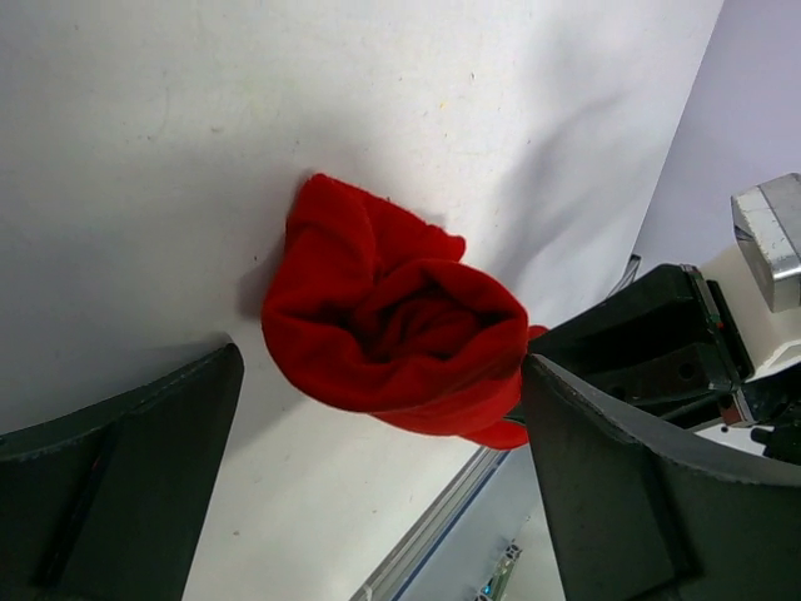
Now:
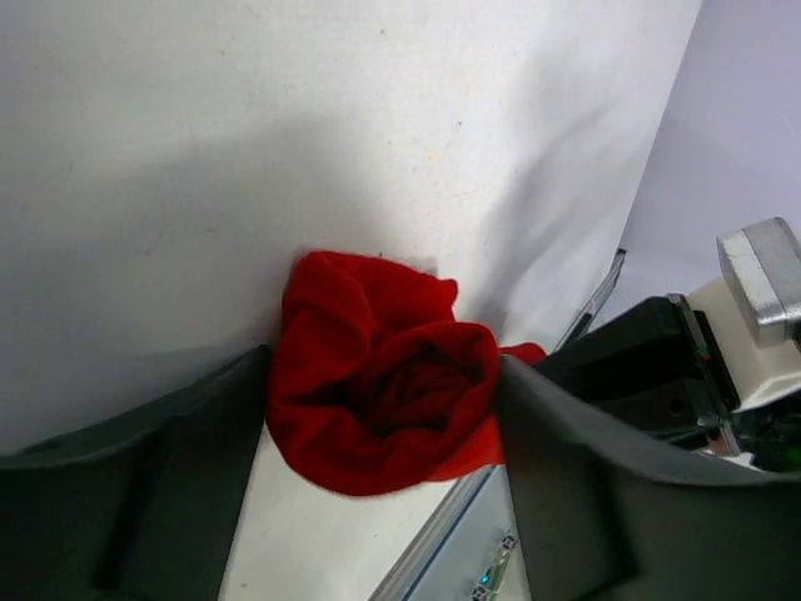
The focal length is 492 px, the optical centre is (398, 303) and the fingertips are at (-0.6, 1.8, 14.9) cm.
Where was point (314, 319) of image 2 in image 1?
[318, 240]
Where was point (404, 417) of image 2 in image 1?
[408, 349]
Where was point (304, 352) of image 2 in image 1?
[304, 272]
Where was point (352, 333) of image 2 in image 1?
[355, 257]
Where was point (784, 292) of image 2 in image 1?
[798, 244]
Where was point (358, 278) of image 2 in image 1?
[364, 205]
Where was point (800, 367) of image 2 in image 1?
out of view
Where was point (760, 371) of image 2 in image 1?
[774, 336]
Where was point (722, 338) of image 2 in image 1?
[735, 307]
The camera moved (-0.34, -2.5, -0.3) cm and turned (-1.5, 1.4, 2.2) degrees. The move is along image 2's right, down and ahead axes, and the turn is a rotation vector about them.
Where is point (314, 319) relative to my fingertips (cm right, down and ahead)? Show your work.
In image 1: (318, 240)
Lens distortion: small
Corrected for the turn = (318, 240) rotated by (1.5, -1.4, -2.2) degrees = (303, 230)
Shift in y = 230 − 319 = -89 px
Pixels from centre = 230 − 303 = -73 px
Depth = (focal length × move down − pixels from centre × move ahead) ÷ shift = (492 × (-2.5) − (-73) × (-0.3)) ÷ (-89) = (-1230 − 21.9) ÷ (-89) = -1251.9 ÷ (-89) = 14.1 cm
Right of the camera = (x − centre x) × depth ÷ focal length = (314 − 398) × 14.1 ÷ 492 = -2.4 cm
Down from the camera = (y − centre y) × depth ÷ focal length = (319 − 303) × 14.1 ÷ 492 = 0.5 cm
Offset = (right, down, depth) − fingertips = (-2.4, 0.5, 14.1) − (-0.6, 1.8, 14.9) = (-1.8, -1.3, -0.8) cm
If I closed now, would that point be between the fingertips? maybe
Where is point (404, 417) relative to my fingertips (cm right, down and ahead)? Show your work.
In image 1: (408, 349)
Lens distortion: small
Corrected for the turn = (408, 349) rotated by (1.5, -1.4, -2.2) degrees = (397, 336)
Shift in y = 336 − 417 = -81 px
Pixels from centre = 336 − 303 = 33 px
Depth = (focal length × move down − pixels from centre × move ahead) ÷ shift = (492 × (-2.5) − 33 × (-0.3)) ÷ (-81) = (-1230 − (-9.9)) ÷ (-81) = -1220.1 ÷ (-81) = 15.1 cm
Right of the camera = (x − centre x) × depth ÷ focal length = (404 − 398) × 15.1 ÷ 492 = 0.2 cm
Down from the camera = (y − centre y) × depth ÷ focal length = (417 − 303) × 15.1 ÷ 492 = 3.5 cm
Offset = (right, down, depth) − fingertips = (0.2, 3.5, 15.1) − (-0.6, 1.8, 14.9) = (0.8, 1.7, 0.2) cm
If I closed now, would that point be between the fingertips? maybe
